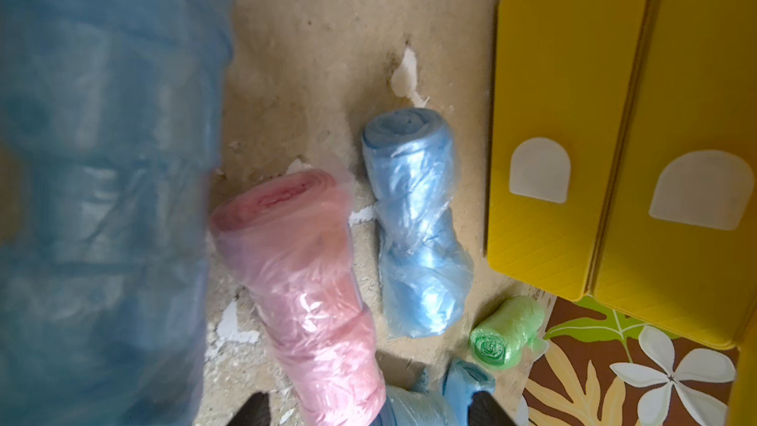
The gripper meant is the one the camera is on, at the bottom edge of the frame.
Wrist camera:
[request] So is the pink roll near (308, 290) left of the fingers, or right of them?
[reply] left
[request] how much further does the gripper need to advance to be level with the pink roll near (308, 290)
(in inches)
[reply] 0.8 in
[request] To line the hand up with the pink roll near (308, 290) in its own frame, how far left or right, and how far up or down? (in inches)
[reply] left by 0.8 in, up by 0.9 in
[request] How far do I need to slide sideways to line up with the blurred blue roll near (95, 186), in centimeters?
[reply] left by 5.0 cm
